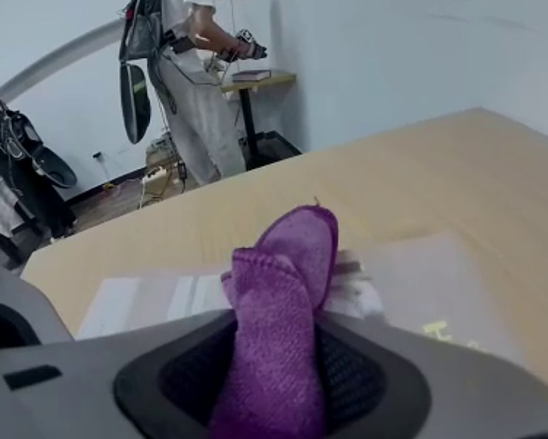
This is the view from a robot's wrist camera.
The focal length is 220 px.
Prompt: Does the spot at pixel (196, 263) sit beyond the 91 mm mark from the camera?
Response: yes

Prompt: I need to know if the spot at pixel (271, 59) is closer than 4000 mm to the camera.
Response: yes

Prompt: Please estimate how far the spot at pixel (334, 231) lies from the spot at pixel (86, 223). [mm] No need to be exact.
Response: 2435

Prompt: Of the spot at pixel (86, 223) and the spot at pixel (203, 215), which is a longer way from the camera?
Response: spot at pixel (86, 223)

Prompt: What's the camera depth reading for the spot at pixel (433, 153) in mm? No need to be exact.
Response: 283

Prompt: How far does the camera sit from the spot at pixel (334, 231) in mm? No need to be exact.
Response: 132

